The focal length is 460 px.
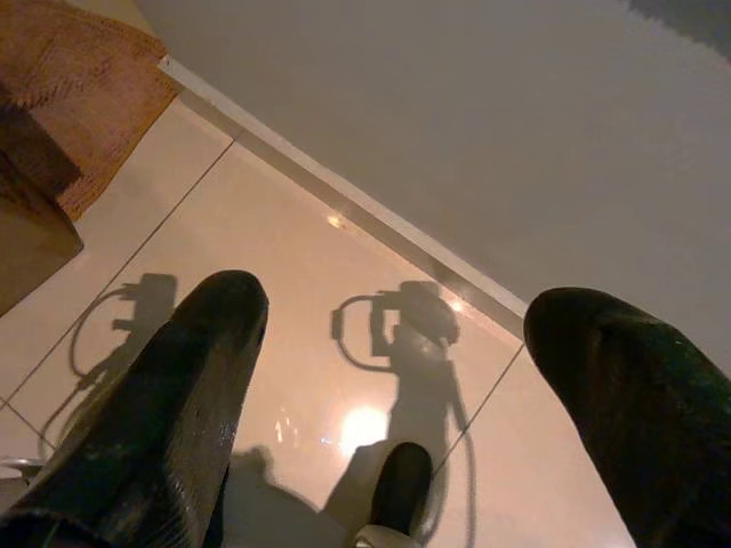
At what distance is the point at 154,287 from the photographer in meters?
0.735

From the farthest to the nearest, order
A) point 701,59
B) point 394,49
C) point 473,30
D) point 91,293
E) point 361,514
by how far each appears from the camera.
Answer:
point 91,293
point 361,514
point 394,49
point 473,30
point 701,59

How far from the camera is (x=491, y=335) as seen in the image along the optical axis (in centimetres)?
68.6

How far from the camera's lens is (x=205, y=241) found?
748 millimetres

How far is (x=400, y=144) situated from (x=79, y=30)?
702 mm

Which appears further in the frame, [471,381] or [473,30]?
[471,381]

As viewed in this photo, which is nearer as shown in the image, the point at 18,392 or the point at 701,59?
the point at 701,59

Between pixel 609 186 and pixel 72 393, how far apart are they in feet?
2.520

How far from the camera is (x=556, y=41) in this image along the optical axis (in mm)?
230

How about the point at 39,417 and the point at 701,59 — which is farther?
the point at 39,417

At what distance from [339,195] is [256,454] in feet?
1.293

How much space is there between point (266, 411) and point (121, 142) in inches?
20.57

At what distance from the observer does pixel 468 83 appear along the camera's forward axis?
0.302 metres

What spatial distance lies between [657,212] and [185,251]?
2.162 ft

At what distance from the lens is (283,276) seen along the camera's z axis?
72.3 centimetres

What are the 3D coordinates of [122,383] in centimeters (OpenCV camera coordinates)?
(-3.3, 1.6, 6.3)

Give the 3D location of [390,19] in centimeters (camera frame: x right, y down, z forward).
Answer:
(1.8, -16.2, 29.9)

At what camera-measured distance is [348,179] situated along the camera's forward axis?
0.627 meters

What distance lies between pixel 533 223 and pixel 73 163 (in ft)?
2.469

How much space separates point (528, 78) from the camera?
10.39 inches

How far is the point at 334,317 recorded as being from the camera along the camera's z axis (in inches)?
27.69

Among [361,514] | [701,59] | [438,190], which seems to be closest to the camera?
[701,59]

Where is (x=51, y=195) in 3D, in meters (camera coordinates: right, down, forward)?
(-0.519, -0.120, 0.766)
